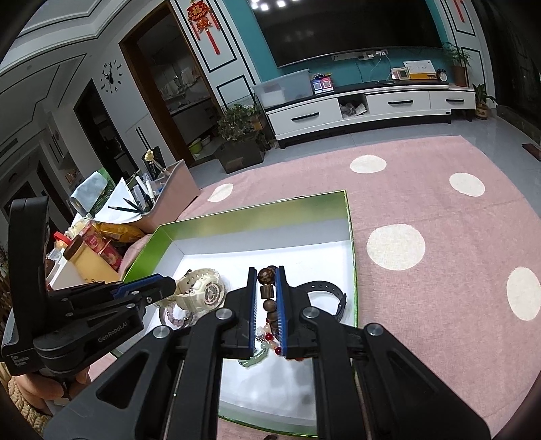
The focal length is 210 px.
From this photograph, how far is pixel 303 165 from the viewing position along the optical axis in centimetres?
42.4

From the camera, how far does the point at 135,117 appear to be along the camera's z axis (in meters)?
2.097

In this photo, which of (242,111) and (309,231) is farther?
(242,111)

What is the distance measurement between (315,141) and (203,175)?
1204 mm

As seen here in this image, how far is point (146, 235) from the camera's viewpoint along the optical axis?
457mm

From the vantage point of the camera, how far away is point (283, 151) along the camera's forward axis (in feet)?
5.763

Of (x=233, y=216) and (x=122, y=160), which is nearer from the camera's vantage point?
(x=233, y=216)

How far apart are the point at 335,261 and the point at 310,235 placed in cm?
4.4

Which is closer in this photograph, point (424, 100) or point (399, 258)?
point (399, 258)

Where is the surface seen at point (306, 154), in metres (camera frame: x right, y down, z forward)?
(0.305, -0.510, 1.556)

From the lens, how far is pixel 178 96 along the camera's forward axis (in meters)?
3.274

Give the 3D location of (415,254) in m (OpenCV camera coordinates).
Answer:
(0.164, 0.038, 0.186)

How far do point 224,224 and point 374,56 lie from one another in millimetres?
2025

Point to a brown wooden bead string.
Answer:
(267, 288)

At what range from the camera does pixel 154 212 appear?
0.405 metres

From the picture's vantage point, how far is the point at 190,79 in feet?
10.244

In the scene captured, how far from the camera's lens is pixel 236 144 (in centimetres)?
168.0

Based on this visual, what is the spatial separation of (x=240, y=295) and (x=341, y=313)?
0.112m
